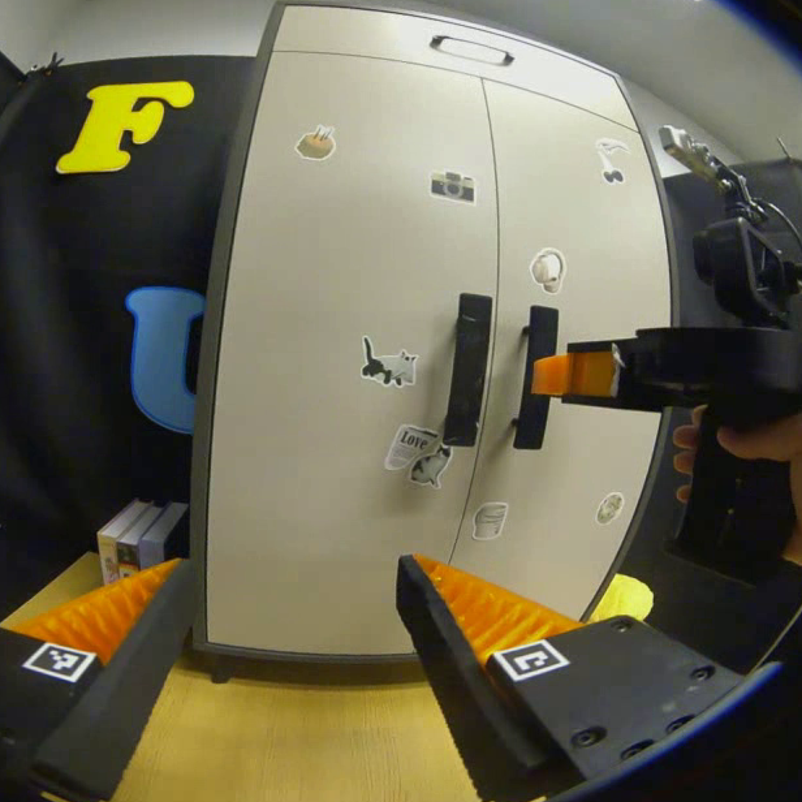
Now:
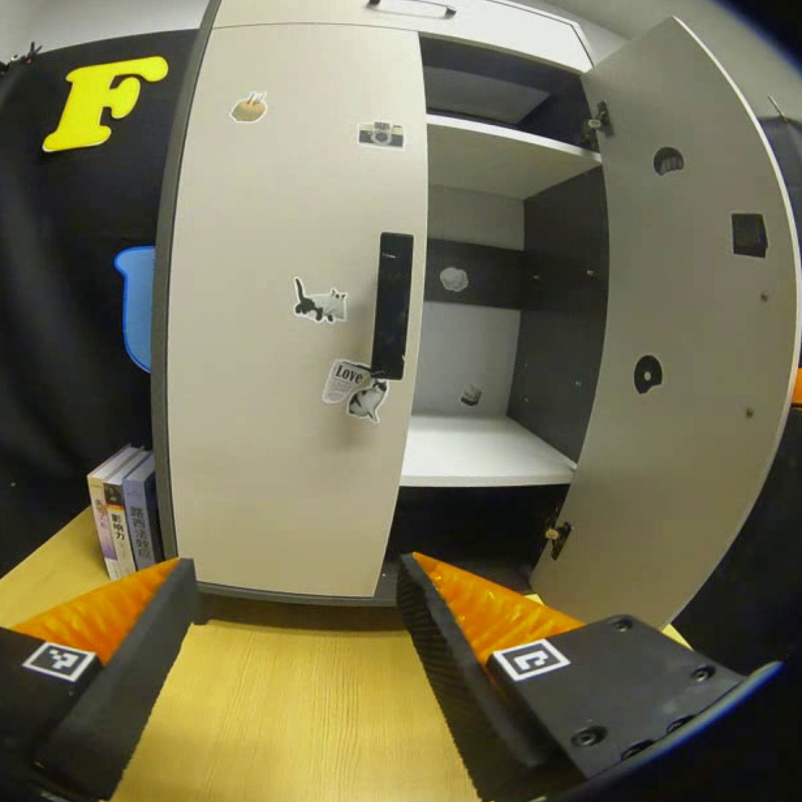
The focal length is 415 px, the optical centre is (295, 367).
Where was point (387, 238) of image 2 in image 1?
[466, 300]
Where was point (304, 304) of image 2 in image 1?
[372, 365]
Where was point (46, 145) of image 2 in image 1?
[59, 165]
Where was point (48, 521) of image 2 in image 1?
[40, 572]
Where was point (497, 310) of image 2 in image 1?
hidden
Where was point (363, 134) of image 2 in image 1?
[435, 184]
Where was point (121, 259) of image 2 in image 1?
[133, 298]
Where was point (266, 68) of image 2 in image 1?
[332, 101]
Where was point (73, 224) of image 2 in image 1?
[81, 255]
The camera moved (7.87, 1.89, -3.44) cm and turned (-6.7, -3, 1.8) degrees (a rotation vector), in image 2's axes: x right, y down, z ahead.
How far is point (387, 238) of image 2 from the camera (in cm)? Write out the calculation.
Match in image 1: (466, 300)
Lens distortion: too large to triangulate
Depth by eye ≈ 34.0 cm
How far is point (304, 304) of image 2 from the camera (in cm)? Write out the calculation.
Match in image 1: (372, 365)
Lens distortion: too large to triangulate
Depth by eye ≈ 39.5 cm
